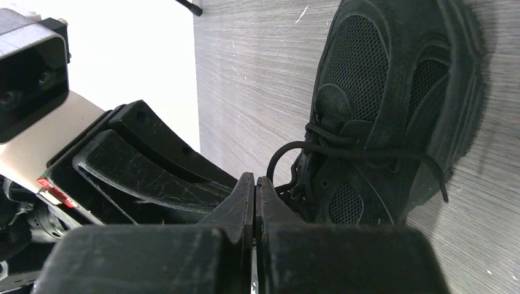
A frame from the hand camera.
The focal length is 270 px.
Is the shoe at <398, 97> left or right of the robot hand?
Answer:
Right.
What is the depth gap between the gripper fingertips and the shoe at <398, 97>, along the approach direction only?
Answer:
Around 2.2 cm.
